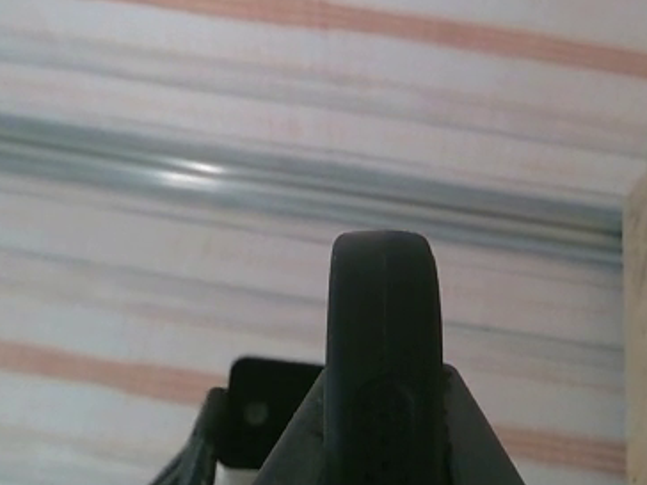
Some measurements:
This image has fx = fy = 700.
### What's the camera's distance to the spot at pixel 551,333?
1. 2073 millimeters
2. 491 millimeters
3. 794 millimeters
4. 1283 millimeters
3

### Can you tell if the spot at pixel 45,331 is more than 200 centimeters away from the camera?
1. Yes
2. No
2

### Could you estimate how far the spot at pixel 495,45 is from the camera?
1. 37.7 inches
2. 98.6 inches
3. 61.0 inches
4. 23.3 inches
4

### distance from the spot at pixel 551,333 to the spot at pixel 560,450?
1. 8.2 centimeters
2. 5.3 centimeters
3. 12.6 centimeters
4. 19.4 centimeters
3

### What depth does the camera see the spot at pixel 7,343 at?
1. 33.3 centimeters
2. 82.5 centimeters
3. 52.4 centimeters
2

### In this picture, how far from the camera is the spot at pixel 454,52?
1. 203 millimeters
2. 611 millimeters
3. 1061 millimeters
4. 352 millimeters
2

